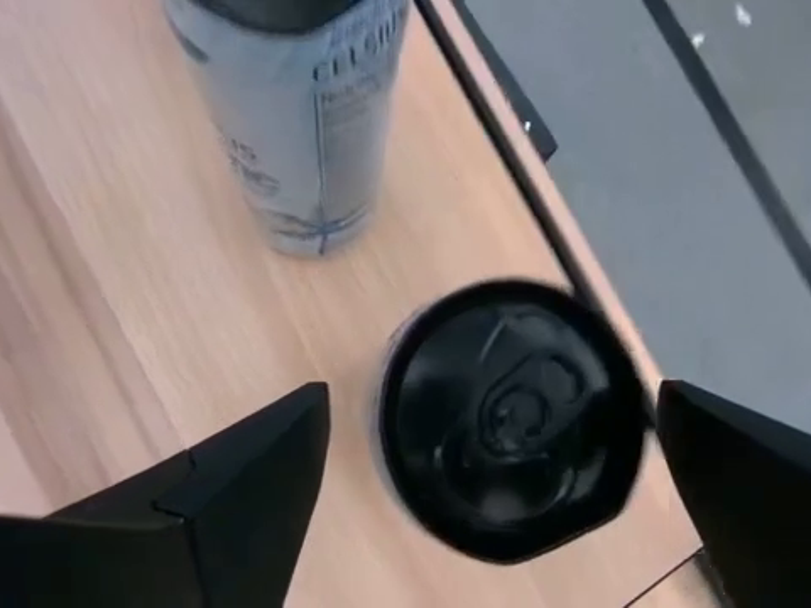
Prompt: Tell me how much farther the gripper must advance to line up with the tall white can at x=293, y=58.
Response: Around 2.9 cm

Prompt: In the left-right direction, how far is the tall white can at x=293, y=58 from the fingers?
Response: Left: 4.4 cm

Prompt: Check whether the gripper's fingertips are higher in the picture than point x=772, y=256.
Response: No

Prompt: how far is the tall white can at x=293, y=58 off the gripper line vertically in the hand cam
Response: Up: 6.5 cm

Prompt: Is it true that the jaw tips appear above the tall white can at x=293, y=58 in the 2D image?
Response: No

